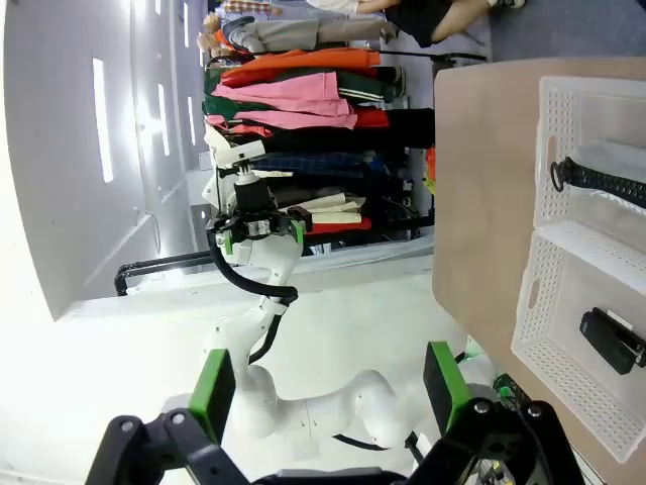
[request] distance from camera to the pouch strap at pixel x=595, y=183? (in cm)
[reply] 31.6 cm
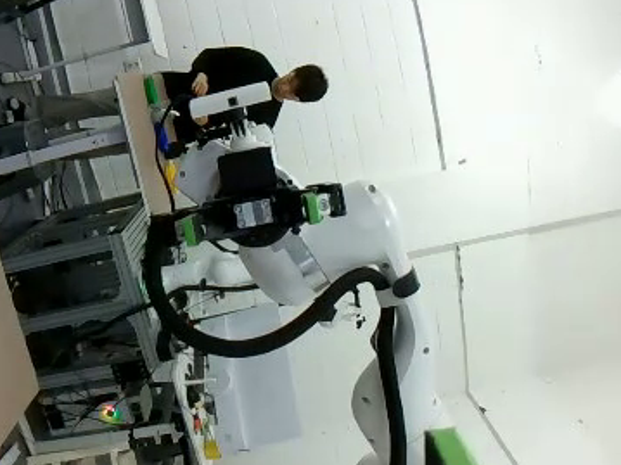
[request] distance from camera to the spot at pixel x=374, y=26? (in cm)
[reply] 426.6 cm
